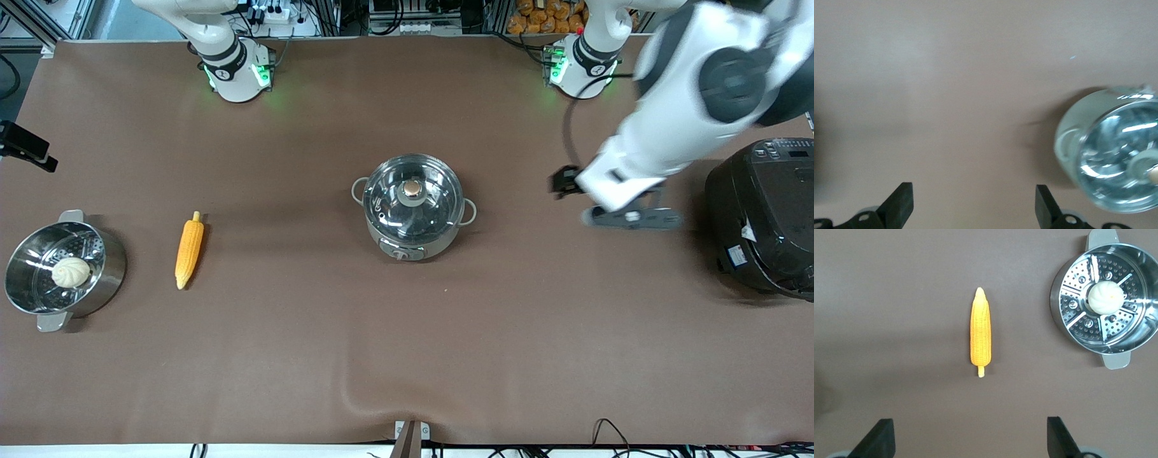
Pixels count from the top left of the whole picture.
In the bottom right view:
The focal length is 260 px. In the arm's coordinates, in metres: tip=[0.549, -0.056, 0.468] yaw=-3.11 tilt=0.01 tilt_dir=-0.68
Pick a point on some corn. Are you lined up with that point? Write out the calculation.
Corn: pixel (981, 336)
Spot straight below the gripper: (983, 332)
Offset right in the image: about -0.005 m
Offset up in the image: about -0.009 m
Image right, in the arm's axes = (cos(yaw), sin(yaw)) = (cos(-3.11), sin(-3.11)) = (-1.000, -0.032)
Image up, in the arm's axes = (-sin(yaw), cos(yaw)) = (0.032, -1.000)
Move = offset right * image right + offset up * image up = -0.005 * (-1.000, -0.032) + (-0.009) * (0.032, -1.000) = (0.005, 0.009) m
Target = tip + move = (0.549, -0.056) + (0.005, 0.009) = (0.554, -0.047) m
Length of the move = sqrt(0.005^2 + 0.009^2) = 0.010 m
Lined up (within 0.02 m)? 0.010 < 0.02, so yes
